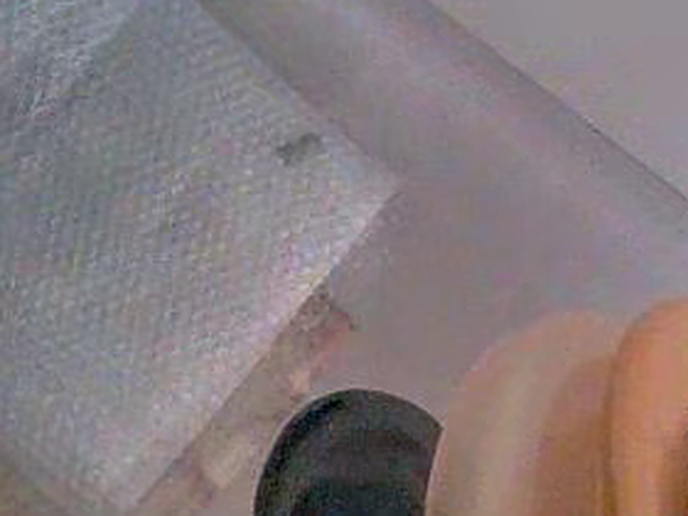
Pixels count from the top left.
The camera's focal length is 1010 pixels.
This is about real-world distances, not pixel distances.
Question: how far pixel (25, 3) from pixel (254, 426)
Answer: ~29.1 cm

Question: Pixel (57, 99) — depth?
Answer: ~64.2 cm

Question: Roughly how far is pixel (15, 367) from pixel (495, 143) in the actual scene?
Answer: ~31.9 cm

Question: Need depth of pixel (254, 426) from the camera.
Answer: ~60.3 cm

